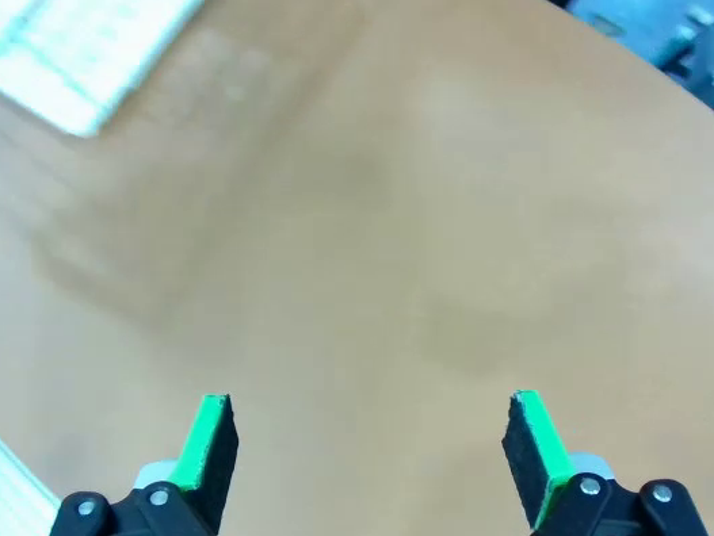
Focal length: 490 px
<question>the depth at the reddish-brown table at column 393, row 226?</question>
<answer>around 34.0 cm</answer>
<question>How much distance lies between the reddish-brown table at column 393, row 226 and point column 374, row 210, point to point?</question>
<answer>around 1.8 cm</answer>
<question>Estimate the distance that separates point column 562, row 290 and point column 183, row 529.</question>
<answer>around 30.4 cm</answer>
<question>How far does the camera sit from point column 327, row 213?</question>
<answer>around 34.4 cm</answer>
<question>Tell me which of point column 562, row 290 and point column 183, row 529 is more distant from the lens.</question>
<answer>point column 562, row 290</answer>
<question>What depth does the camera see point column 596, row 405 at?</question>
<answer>around 30.8 cm</answer>
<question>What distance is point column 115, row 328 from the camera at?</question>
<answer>around 34.3 cm</answer>
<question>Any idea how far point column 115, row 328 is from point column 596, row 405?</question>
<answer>around 35.9 cm</answer>
